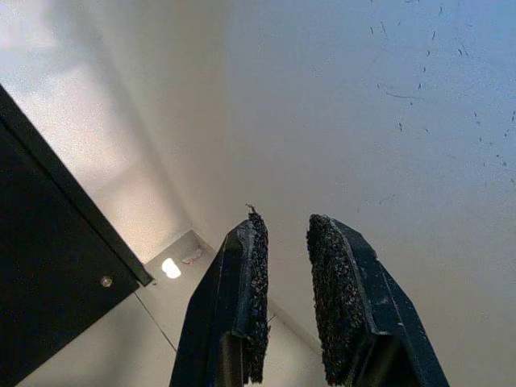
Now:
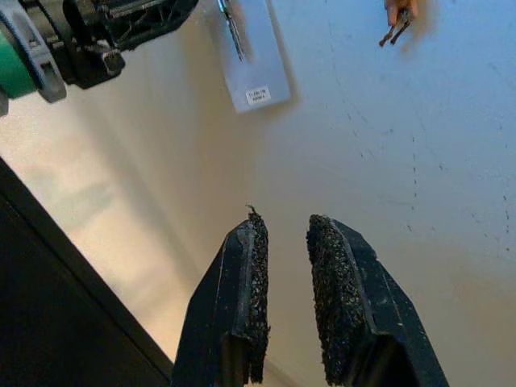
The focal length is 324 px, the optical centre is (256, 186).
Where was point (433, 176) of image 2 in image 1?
[448, 58]
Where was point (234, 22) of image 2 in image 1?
out of view
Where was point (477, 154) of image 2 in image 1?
[508, 31]
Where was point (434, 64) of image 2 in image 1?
out of view
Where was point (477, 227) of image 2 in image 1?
[475, 121]
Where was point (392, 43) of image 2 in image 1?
out of view
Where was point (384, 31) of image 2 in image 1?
out of view
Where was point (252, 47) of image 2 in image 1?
out of view
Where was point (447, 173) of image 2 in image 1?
[465, 55]
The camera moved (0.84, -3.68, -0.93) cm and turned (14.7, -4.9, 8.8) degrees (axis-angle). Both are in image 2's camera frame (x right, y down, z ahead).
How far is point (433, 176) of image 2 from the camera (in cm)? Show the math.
Match in image 1: (448, 58)
Lens distortion: small
With the camera's turn undone = (448, 58) rotated by (-14.7, 4.9, -8.8) degrees = (455, 114)
Shift in y = 114 - 176 = -62 px
Pixels from centre = 114 - 186 = -72 px
Depth = (focal length * move down - pixels from centre * move ahead) / shift = (324 * (-3.68) - (-72) * (-0.93)) / (-62) = (-1192.32 - 66.96) / (-62) = -1259.28 / (-62) = 20.3 cm
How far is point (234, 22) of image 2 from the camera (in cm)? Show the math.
Match in image 1: out of view, so can't triangulate
Estimated depth ≈ 24.4 cm
